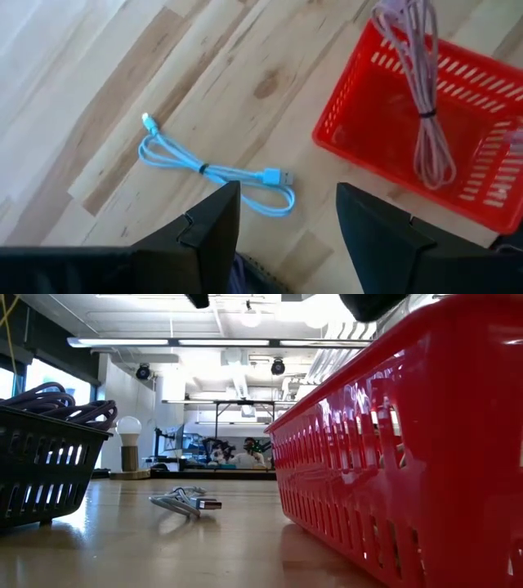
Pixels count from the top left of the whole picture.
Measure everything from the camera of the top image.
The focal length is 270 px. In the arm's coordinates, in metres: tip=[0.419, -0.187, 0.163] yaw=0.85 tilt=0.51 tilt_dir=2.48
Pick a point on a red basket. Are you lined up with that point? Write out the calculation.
Red basket: pixel (408, 140)
Spot straight below the gripper: (279, 194)
Offset right in the image: about 0.124 m
Offset up in the image: about 0.051 m
Image right, in the arm's axes = (cos(yaw), sin(yaw)) = (cos(0.85), sin(0.85)) = (0.660, 0.751)
Image up, in the arm's axes = (-sin(yaw), cos(yaw)) = (-0.751, 0.660)
Move = offset right * image right + offset up * image up = 0.124 * (0.660, 0.751) + 0.051 * (-0.751, 0.660) = (0.044, 0.127) m
Target = tip + move = (0.419, -0.187) + (0.044, 0.127) = (0.463, -0.060) m
Length of the move = sqrt(0.044^2 + 0.127^2) = 0.134 m
Lined up (within 0.02 m)? 0.134 >= 0.02, so no
